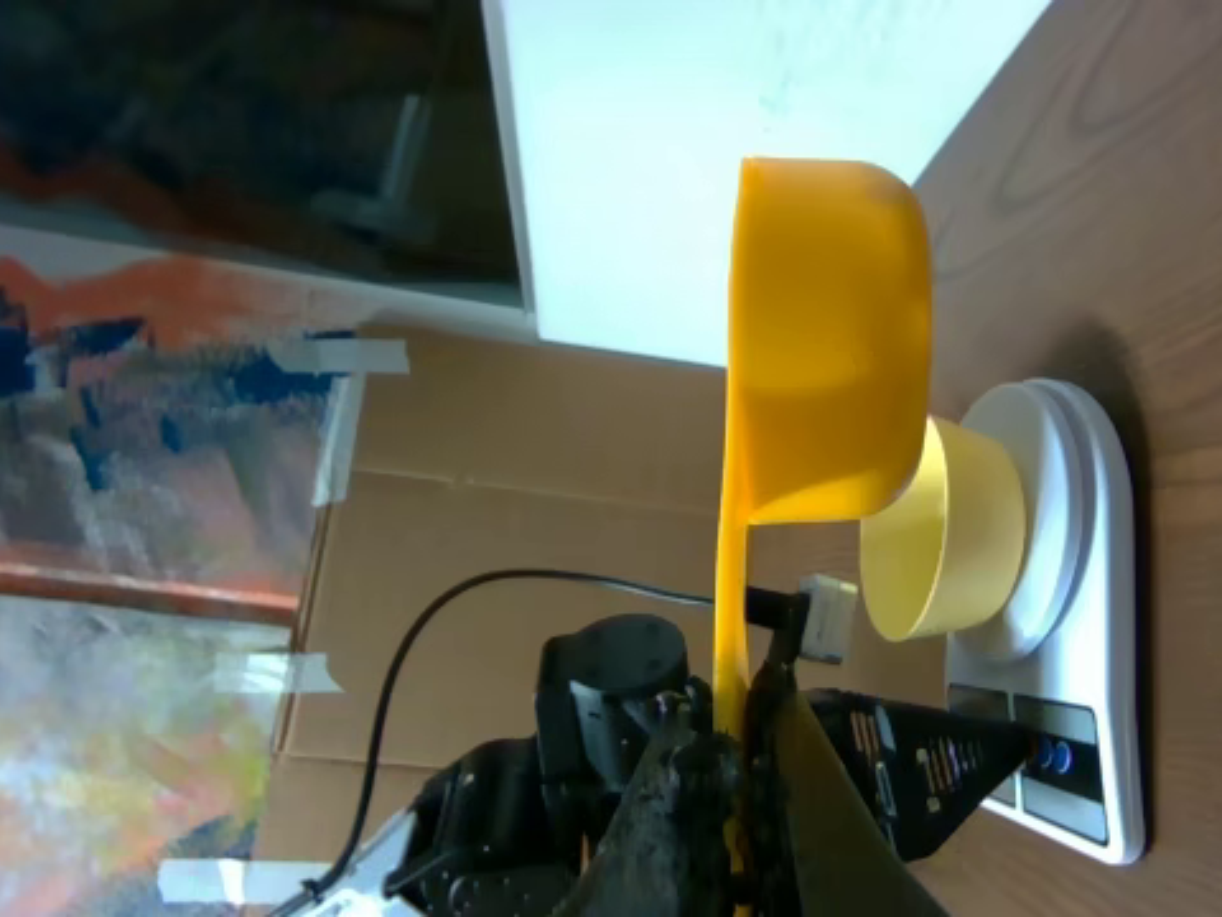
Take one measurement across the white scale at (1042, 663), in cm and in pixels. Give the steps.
Real size ≈ 21.3 cm
Edges: (1031, 380), (1049, 836)
Size in pixels = √((1049 − 1031)² + (836 − 380)²) = 456 px
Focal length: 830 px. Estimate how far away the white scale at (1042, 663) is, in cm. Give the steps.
Distance from the camera = focal length × real size ÷ size in pixels = 830 × 21.3 ÷ 456 = 38.8 cm
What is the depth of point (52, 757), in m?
1.037
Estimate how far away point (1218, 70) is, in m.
0.353
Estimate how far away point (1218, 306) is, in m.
0.334
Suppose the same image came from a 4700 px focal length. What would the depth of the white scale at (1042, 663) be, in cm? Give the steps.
Distance from the camera = focal length × real size ÷ size in pixels = 4700 × 21.3 ÷ 456 = 219.5 cm
